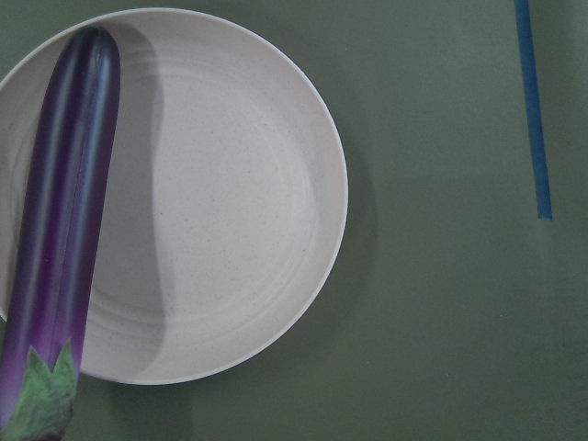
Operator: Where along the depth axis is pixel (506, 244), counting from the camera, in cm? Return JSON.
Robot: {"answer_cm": 30.3}
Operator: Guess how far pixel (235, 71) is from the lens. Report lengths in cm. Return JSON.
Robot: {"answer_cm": 29.2}
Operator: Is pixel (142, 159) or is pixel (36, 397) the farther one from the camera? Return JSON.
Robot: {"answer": "pixel (142, 159)"}
